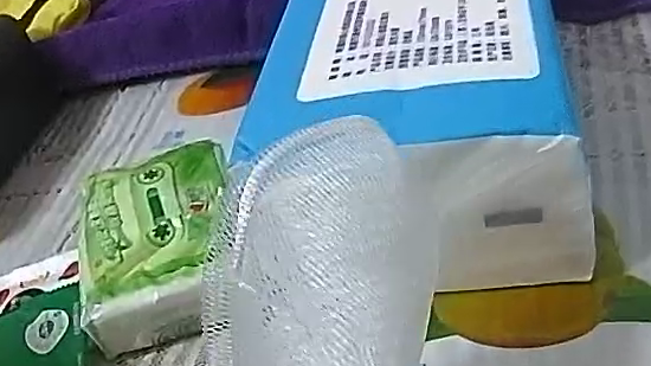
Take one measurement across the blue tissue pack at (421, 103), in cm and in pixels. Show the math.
True span ~ 8.6 cm
Edge pixels: (240, 129), (567, 84)
Span in pixels = sqrt((567 - 240)**2 + (129 - 84)**2) = 330 px
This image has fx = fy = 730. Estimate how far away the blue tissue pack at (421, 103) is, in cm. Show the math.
Distance = focal length * true span / span in pixels = 730 * 8.6 / 330 = 19.0 cm
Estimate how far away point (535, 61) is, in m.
0.176
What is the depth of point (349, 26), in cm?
20.9
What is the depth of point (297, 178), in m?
0.124
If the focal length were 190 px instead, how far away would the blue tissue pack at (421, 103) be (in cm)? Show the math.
Distance = focal length * true span / span in pixels = 190 * 8.6 / 330 = 5.0 cm
